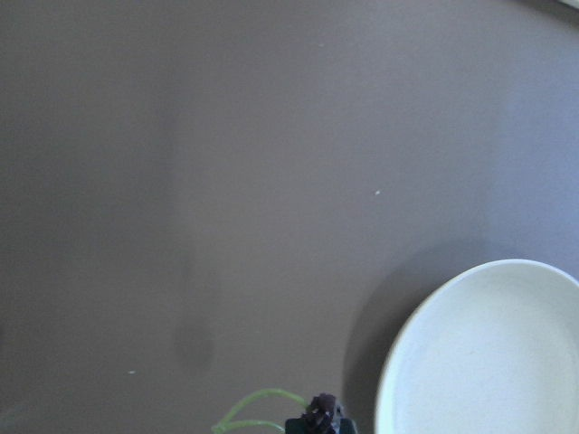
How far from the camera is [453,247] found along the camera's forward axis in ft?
0.992

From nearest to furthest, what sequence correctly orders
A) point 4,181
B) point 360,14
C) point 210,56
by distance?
point 4,181, point 210,56, point 360,14

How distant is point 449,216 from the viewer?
0.992ft

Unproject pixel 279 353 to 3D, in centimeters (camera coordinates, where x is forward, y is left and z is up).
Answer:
(27.2, 0.7, -8.8)

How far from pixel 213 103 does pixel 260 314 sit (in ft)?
0.453

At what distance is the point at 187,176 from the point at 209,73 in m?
0.068

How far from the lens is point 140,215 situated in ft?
0.837

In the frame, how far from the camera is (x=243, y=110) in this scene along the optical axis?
0.271 meters

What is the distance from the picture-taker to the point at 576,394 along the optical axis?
32.0 centimetres

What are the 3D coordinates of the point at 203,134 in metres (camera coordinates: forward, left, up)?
(0.265, 0.055, 0.053)

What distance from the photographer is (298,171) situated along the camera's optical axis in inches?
10.97

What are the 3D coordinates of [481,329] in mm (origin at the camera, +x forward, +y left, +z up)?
(306, -140, -81)

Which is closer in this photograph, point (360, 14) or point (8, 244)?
point (8, 244)

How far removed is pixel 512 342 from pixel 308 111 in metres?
0.227

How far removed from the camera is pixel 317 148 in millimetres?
282

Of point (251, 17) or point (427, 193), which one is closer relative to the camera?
point (251, 17)

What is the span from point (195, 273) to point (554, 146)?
28.6 cm

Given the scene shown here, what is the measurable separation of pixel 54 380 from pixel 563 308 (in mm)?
349

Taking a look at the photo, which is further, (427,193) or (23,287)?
(427,193)

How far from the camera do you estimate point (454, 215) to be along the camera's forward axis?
0.304 meters

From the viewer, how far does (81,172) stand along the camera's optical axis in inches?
9.68

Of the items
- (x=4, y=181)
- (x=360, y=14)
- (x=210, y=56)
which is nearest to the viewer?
(x=4, y=181)

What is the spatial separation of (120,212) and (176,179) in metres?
0.039
